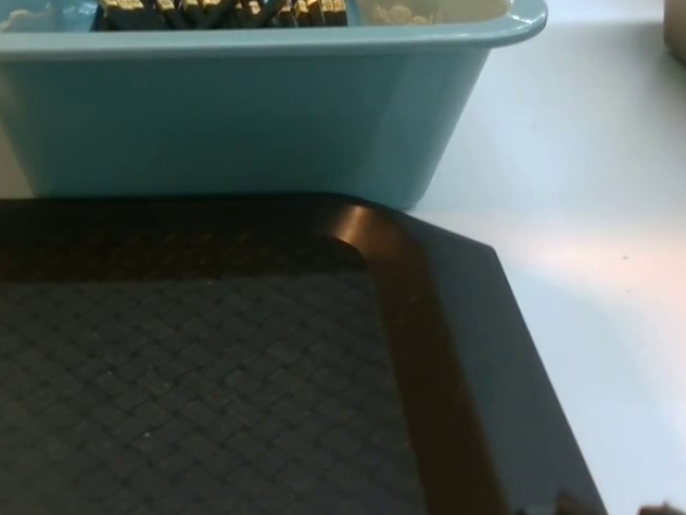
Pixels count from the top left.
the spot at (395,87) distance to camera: 40.1cm.
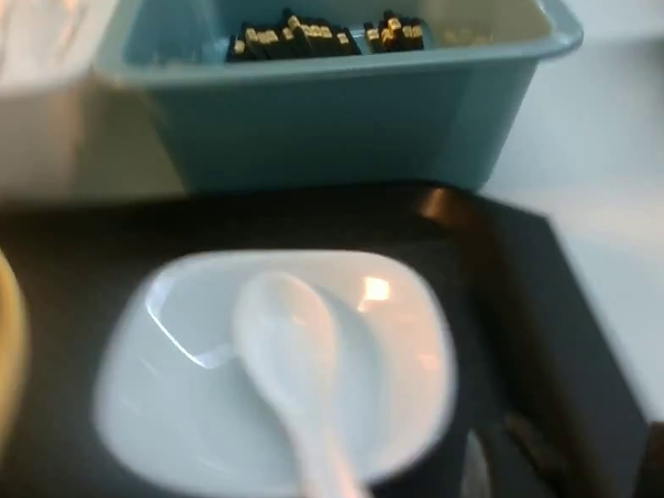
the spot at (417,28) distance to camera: 62.4cm.
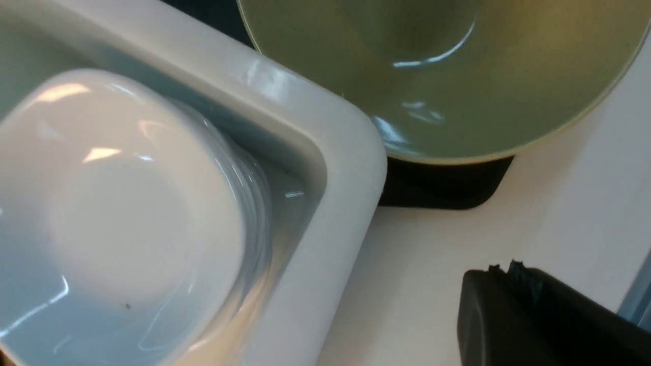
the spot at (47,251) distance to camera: 22.0cm.
